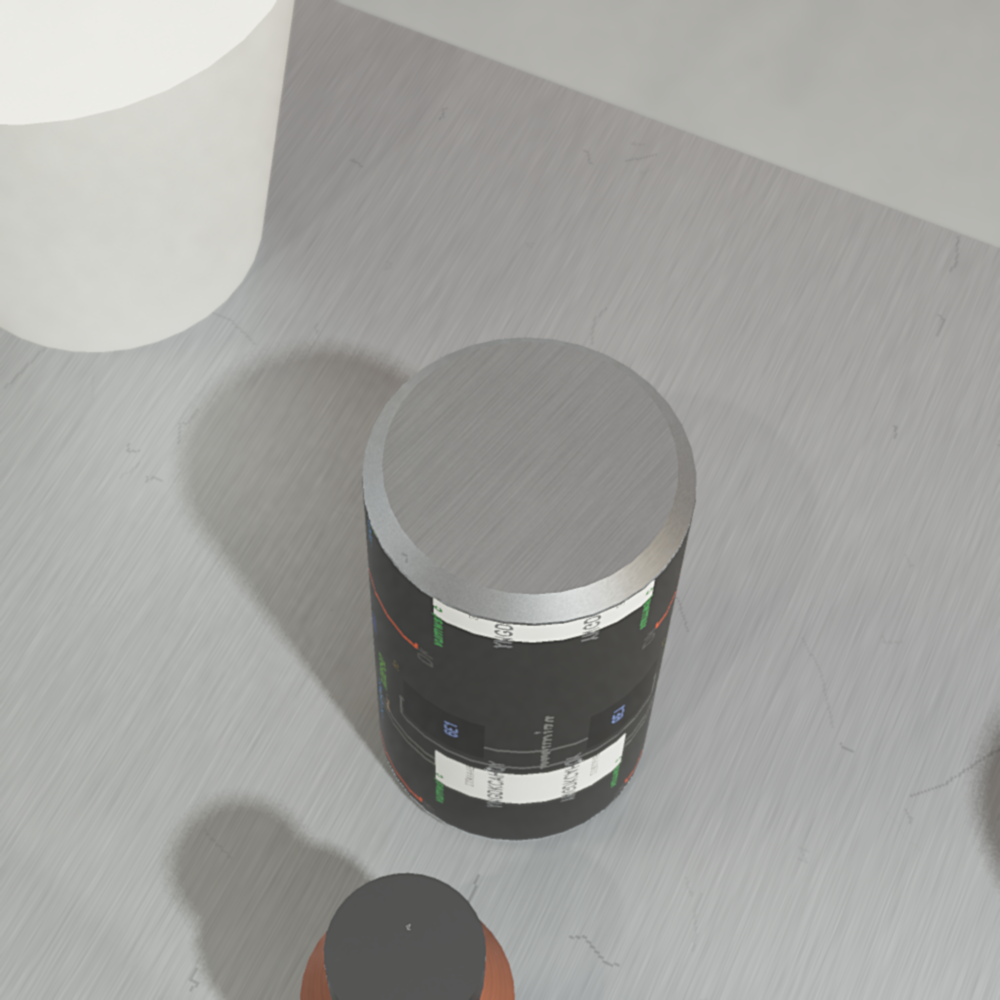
From the camera's viewpoint, the closer of point (218, 231) and point (497, 431) is point (497, 431).
In this image, the depth of the can at (522, 580) is roughly 37.6 centimeters.
The 3D distance between point (497, 431) and the can at (522, 580) comes to 3.4 centimeters.
